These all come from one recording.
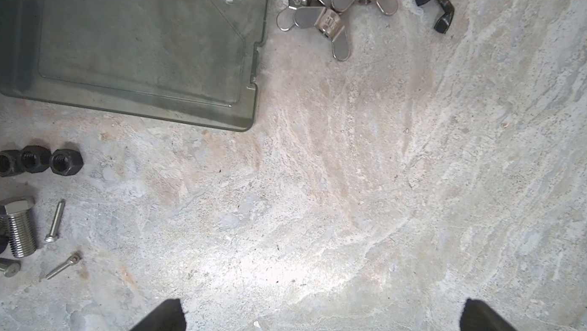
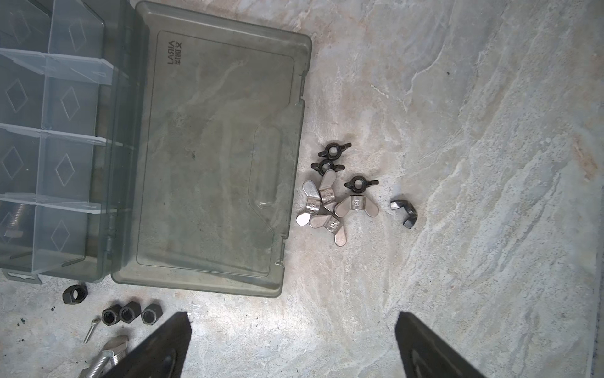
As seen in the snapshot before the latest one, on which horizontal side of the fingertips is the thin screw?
left
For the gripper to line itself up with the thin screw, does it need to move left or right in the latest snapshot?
left
